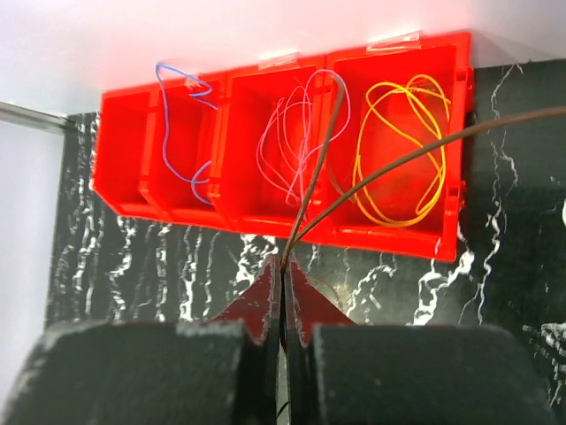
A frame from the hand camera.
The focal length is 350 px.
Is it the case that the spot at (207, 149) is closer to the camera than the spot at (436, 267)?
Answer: no
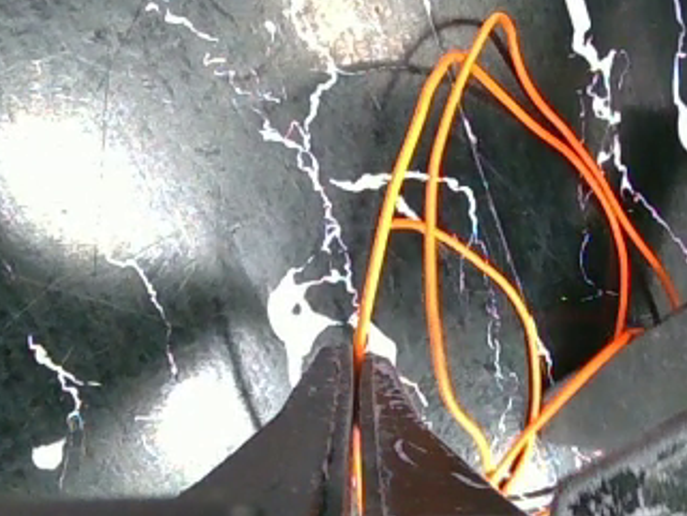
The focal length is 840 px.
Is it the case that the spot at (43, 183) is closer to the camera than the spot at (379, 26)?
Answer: yes
